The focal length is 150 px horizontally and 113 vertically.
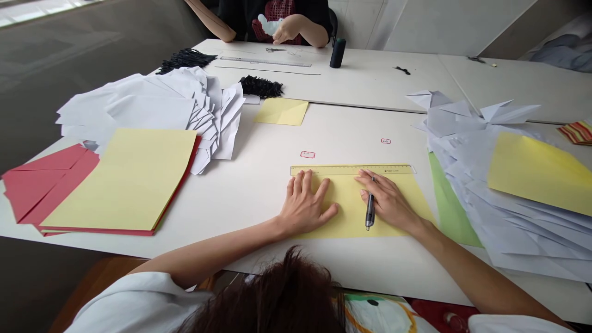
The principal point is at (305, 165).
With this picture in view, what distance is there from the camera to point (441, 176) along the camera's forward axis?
14.30 inches

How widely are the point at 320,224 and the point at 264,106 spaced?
48.7cm

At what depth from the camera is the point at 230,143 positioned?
38.0cm

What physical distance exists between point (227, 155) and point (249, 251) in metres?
0.280

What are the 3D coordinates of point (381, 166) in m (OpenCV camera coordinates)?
(0.194, 0.002, 0.373)

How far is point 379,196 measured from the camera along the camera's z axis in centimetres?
28.4

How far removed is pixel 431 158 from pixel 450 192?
0.119m

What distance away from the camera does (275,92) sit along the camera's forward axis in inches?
19.72

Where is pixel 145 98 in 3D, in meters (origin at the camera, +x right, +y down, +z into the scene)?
(-0.441, -0.247, 0.402)

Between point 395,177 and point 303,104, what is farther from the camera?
point 303,104

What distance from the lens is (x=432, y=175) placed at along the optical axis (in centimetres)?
36.9

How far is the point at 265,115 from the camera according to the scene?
46.4cm

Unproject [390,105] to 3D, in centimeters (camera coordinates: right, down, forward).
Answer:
(28.2, -26.6, 48.1)

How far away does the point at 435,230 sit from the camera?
260 millimetres

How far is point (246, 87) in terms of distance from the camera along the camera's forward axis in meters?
0.479

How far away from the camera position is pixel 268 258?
239 millimetres

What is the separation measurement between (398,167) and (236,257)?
422 mm

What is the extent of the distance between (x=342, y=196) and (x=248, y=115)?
1.402 ft

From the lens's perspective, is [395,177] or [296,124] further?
[296,124]

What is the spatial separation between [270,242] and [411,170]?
0.383 m
